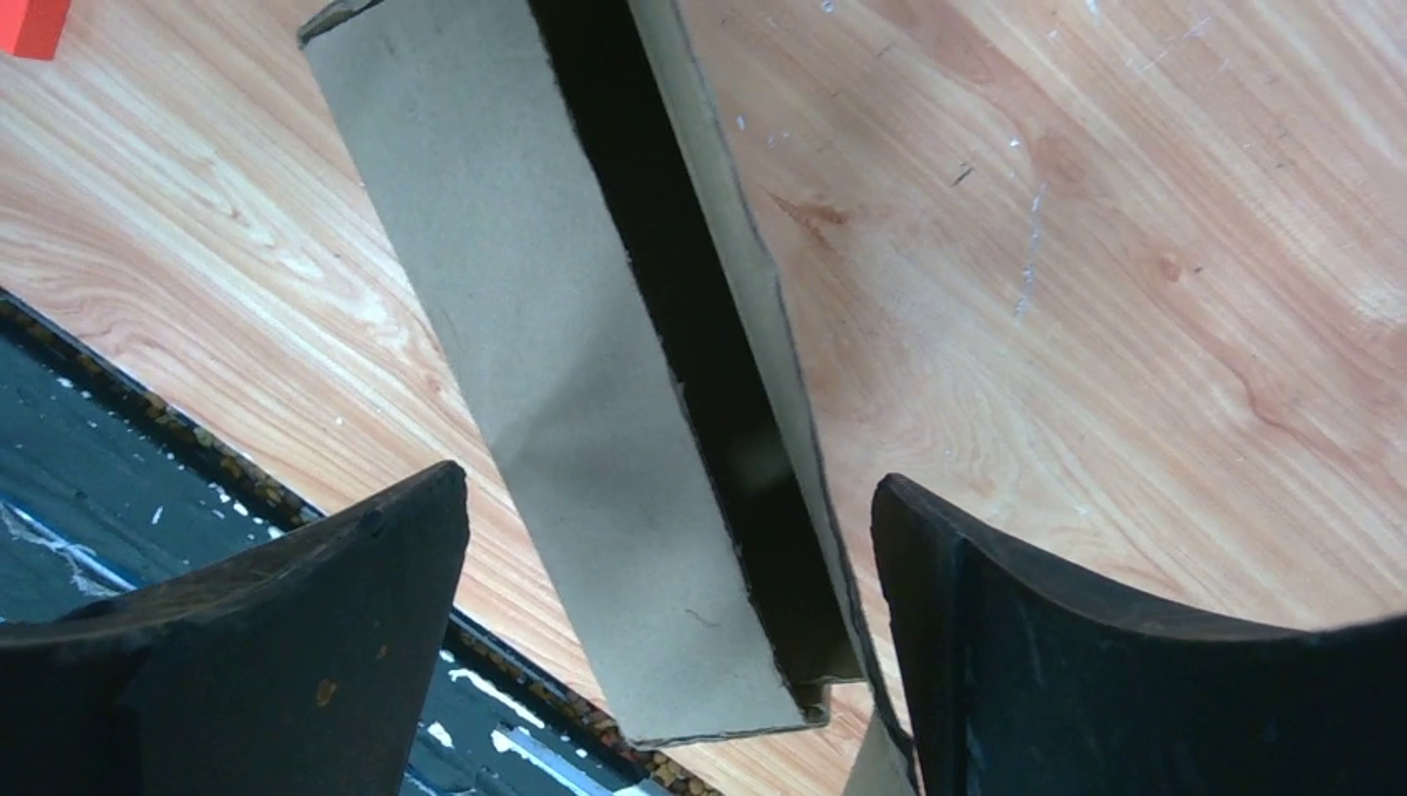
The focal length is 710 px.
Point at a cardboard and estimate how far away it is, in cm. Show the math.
Position in the image: (701, 612)
Edges: (473, 412), (773, 271)
Size in pixels = √((773 − 473)² + (412 − 271)²) = 331 px
Real size ≈ 7.1 cm
Distance from the camera = focal length × real size ÷ size in pixels = 710 × 7.1 ÷ 331 = 15.2 cm
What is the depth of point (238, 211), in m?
0.241
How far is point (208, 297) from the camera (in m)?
0.252
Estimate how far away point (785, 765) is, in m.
0.294
